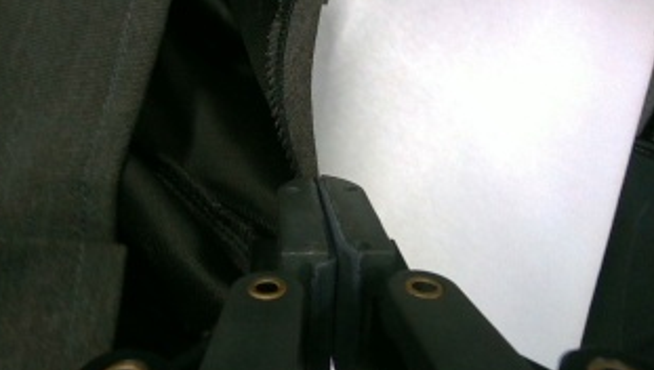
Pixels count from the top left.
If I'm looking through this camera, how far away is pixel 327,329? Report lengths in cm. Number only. 8
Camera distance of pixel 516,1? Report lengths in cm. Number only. 23
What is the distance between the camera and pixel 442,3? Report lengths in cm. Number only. 22
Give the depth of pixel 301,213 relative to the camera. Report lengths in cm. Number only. 10
